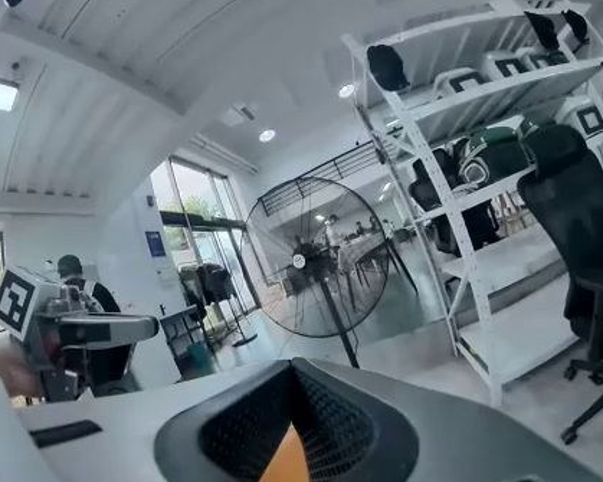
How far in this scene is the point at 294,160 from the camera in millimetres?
7447

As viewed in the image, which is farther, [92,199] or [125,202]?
[125,202]

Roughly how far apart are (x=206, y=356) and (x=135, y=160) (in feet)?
8.544

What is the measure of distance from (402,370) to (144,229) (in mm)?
3901

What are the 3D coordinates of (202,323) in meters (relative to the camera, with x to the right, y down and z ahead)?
(-1.583, 1.306, 3.139)

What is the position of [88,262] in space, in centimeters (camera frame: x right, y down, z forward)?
(-229.3, 20.6, 175.1)

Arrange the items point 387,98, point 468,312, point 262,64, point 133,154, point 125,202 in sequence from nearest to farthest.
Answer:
point 387,98, point 468,312, point 262,64, point 133,154, point 125,202

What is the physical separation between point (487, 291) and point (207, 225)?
5.514m

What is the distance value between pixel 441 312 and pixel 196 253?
4.490 metres

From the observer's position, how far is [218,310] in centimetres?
401.6

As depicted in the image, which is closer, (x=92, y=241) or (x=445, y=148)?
(x=445, y=148)

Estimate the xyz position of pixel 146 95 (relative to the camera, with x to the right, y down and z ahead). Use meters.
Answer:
(-1.272, -1.232, 1.384)

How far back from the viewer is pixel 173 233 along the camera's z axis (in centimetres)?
398.8

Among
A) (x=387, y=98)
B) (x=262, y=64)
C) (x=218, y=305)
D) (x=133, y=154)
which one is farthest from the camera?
(x=218, y=305)

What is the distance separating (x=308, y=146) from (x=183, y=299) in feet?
20.722

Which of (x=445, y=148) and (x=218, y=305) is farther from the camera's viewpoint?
(x=218, y=305)

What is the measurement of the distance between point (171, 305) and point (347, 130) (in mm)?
7253

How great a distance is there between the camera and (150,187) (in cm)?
352.5

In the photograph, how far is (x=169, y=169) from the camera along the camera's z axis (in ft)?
14.949

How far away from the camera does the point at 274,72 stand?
65.18 inches

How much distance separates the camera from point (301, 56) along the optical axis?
62.65 inches

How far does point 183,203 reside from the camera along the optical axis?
15.274 feet

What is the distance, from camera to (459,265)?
3.839 ft
